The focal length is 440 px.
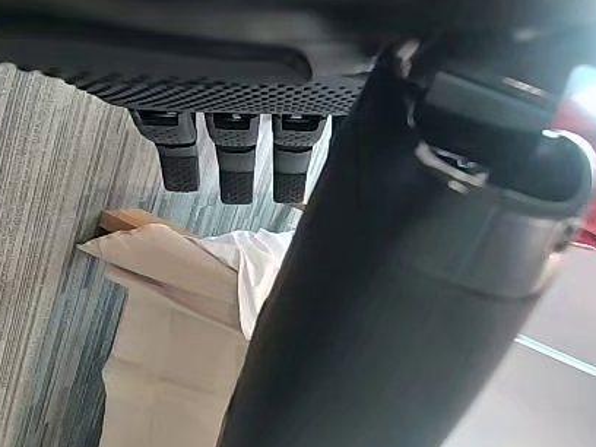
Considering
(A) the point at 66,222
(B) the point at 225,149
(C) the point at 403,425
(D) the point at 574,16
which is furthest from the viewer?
(A) the point at 66,222

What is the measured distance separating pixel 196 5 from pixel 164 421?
51.67 inches

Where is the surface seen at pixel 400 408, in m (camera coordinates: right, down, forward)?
(0.015, 0.027, 0.068)

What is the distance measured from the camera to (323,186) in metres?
0.07

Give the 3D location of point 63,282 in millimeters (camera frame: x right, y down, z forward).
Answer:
(-537, 134, 1003)

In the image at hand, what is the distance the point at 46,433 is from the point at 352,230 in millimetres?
1439

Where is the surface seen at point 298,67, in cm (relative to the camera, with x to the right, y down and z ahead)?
(0.0, -2.2, 6.2)

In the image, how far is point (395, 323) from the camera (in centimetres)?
6.1

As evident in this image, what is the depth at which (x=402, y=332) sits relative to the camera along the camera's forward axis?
0.06m

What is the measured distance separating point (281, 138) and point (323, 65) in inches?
3.91

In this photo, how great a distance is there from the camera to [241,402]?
0.261ft

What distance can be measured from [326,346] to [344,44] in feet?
0.14

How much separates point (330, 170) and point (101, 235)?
106.5 centimetres

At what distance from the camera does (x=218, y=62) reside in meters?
0.06

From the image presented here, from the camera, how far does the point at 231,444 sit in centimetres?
8.3

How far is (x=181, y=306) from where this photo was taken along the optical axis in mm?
1082

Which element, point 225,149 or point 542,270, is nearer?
point 542,270

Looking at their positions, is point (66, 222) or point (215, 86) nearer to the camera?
point (215, 86)

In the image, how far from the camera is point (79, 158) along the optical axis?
0.90 m

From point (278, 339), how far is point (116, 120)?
0.98 metres

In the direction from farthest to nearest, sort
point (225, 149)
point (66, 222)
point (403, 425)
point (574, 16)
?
point (66, 222)
point (225, 149)
point (403, 425)
point (574, 16)

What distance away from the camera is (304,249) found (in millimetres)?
69

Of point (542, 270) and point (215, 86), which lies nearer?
point (542, 270)
